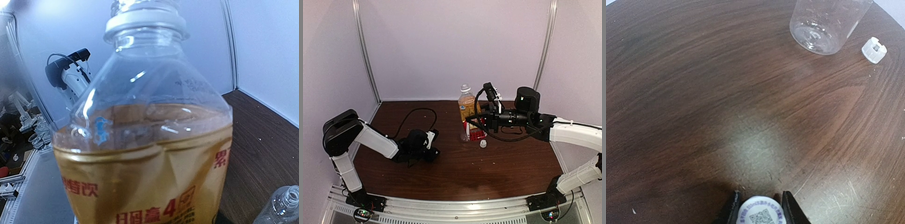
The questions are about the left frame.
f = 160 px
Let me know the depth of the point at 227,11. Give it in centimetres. Roughly 62.2 cm.
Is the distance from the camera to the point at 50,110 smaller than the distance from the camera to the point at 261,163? No.
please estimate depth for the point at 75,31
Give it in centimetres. Roughly 55.4 cm.
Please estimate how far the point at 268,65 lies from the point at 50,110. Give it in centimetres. Roughly 101.6 cm.
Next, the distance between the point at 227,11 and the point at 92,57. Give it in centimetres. Roughly 68.1 cm.
